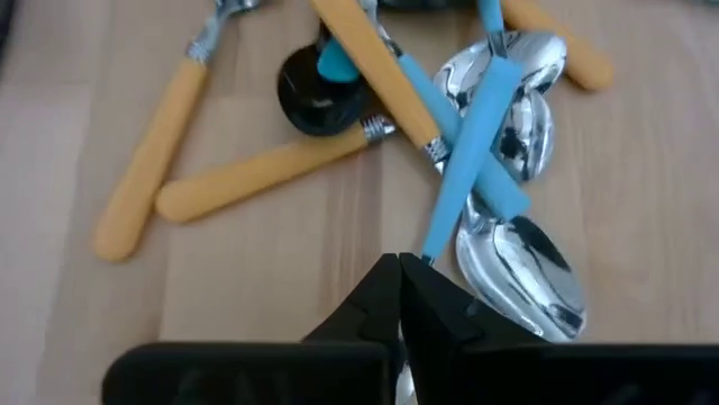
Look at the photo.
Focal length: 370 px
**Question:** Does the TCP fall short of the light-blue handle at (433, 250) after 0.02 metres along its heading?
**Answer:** yes

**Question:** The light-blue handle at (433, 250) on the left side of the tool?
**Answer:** no

